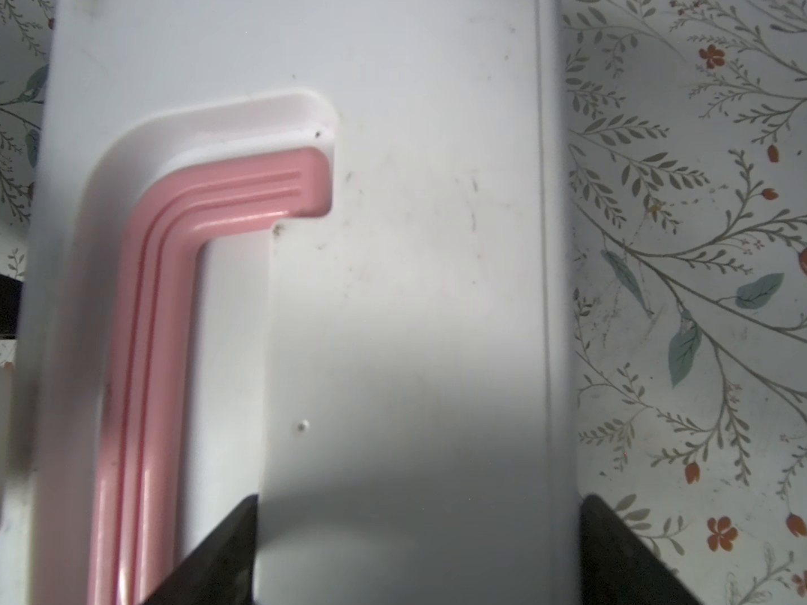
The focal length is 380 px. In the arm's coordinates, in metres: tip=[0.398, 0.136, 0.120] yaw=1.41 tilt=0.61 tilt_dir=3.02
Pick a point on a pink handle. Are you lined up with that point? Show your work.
Pink handle: pixel (211, 201)
Going straight down, the gripper lands at: (419, 519)
Gap right in the image ≈ -0.052 m
Gap up in the image ≈ 0.075 m
Image right, in the arm's axes = (cos(yaw), sin(yaw)) = (cos(1.41), sin(1.41)) = (0.160, 0.987)
Image up, in the arm's axes = (-sin(yaw), cos(yaw)) = (-0.987, 0.160)
Move = gap right * image right + gap up * image up = -0.052 * (0.160, 0.987) + 0.075 * (-0.987, 0.160) = (-0.082, -0.039) m
Target = tip + move = (0.398, 0.136) + (-0.082, -0.039) = (0.316, 0.097) m
Length of the move = sqrt((-0.082)^2 + (-0.039)^2) = 0.091 m
Lined up (within 0.02 m)? 0.091 >= 0.02, so no
